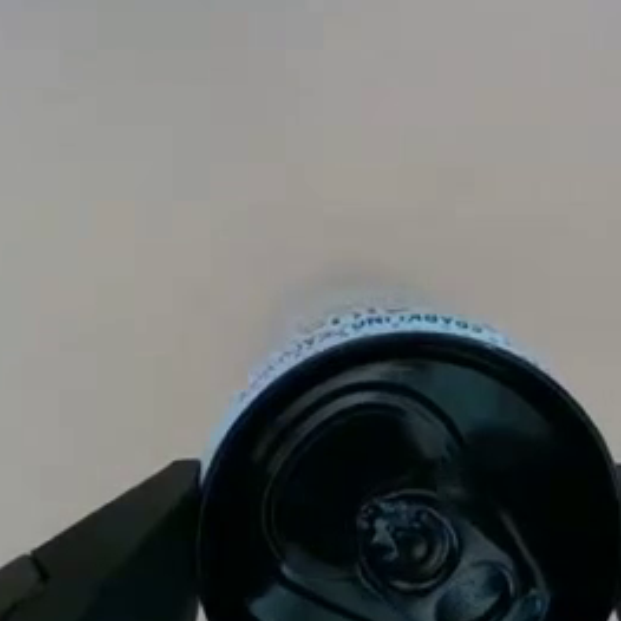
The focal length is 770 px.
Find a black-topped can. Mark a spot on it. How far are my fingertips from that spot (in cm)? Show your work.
Where the fingertips would meet: pixel (409, 495), depth ≈ 10.9 cm
Black-topped can: pixel (409, 534), depth ≈ 9.3 cm
Forward = object depth − fingertip depth = 9.3 − 10.9 = -1.6 cm
Right of the fingertips ≈ -0.2 cm
Down from the fingertips ≈ 0.2 cm
Straight-line distance = √(forward² + right² + down²) = √((-1.6)² + (-0.2)² + 0.2²) = 1.6 cm
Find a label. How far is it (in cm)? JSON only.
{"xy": [374, 322], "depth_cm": 9.3}
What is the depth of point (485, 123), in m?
0.249
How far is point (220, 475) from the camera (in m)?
0.093
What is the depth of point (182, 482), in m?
0.095
